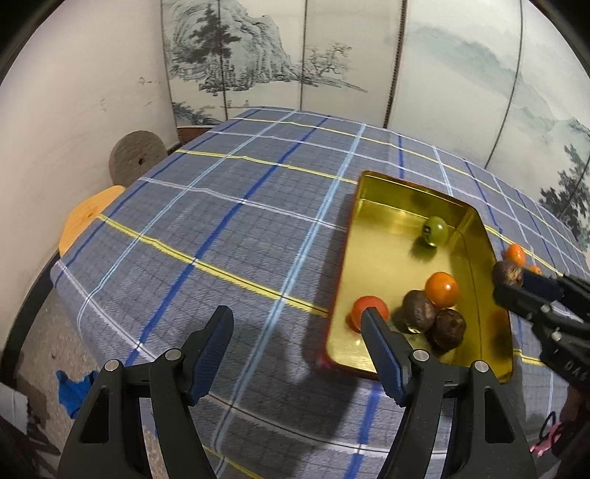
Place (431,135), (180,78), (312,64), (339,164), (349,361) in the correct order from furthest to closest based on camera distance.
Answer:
(180,78), (312,64), (431,135), (339,164), (349,361)

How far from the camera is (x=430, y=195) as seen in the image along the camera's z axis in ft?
0.84

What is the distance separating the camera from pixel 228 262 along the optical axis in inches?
8.99

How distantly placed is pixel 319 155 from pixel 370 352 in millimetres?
367

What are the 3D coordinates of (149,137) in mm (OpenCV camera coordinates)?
(-990, -755, 1166)

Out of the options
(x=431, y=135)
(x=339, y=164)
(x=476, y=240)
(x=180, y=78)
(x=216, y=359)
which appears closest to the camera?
(x=216, y=359)

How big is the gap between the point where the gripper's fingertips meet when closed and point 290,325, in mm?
65

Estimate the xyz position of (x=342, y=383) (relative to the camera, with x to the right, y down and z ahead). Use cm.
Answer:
(3.7, 10.6, 15.5)

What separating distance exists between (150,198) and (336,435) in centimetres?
38.4

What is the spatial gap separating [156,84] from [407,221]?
1.77m

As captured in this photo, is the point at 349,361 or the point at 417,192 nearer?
the point at 349,361

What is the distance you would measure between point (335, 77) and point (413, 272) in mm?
986

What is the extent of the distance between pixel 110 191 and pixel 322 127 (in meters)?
0.74

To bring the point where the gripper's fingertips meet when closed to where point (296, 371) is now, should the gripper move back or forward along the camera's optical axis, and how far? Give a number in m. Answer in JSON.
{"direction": "forward", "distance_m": 0.031}

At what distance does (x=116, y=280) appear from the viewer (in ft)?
0.66

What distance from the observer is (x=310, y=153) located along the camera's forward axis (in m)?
0.39

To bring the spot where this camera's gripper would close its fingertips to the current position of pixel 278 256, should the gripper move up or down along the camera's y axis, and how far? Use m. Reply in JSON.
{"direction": "up", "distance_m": 0.027}

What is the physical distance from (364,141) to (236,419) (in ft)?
1.75

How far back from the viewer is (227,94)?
43.04 inches

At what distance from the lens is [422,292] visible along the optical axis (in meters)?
0.18

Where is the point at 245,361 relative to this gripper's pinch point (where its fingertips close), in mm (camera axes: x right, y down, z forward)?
(-41, 56, 34)

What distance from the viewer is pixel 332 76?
0.81m

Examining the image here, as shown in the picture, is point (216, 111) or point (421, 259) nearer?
point (421, 259)

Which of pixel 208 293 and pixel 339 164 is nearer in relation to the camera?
pixel 208 293

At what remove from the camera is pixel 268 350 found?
0.17 meters

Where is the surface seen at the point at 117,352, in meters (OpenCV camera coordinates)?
(-0.172, 0.099, 0.150)

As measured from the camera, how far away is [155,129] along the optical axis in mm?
1245
